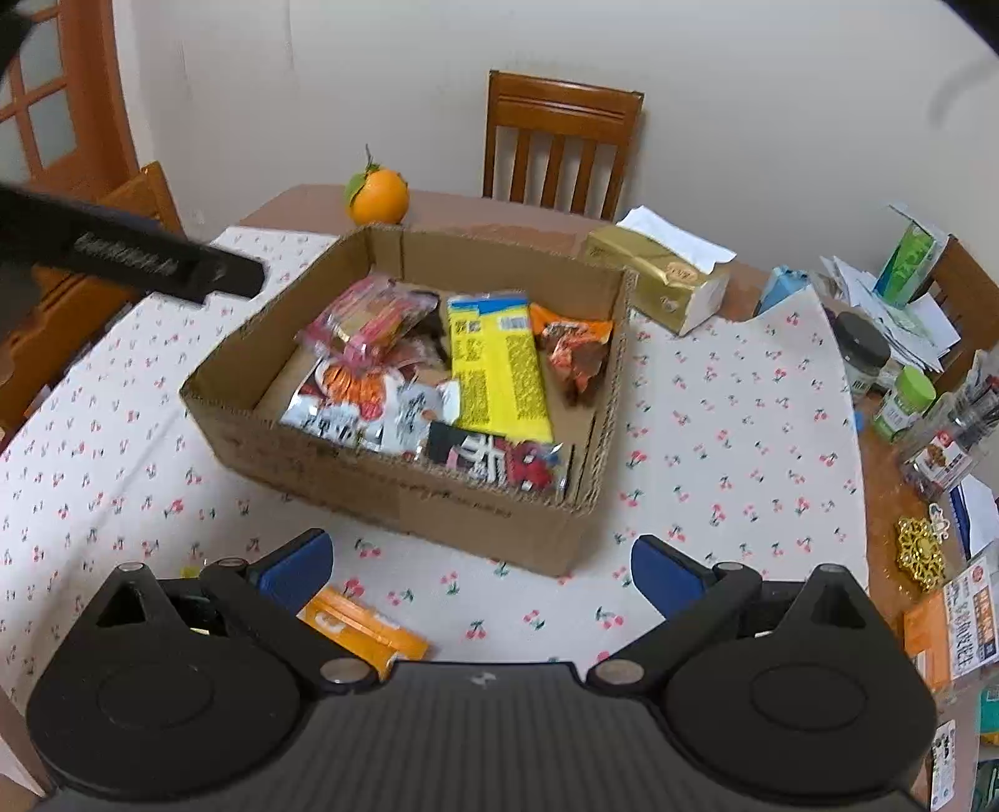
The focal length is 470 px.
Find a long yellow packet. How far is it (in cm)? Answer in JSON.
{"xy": [494, 356], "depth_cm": 34.3}
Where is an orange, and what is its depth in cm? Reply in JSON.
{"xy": [376, 193], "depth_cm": 49.8}
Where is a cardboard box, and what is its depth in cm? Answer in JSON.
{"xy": [237, 396], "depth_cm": 30.2}
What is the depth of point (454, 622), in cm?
24.9
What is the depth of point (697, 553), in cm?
27.8
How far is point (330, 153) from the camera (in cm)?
125.9
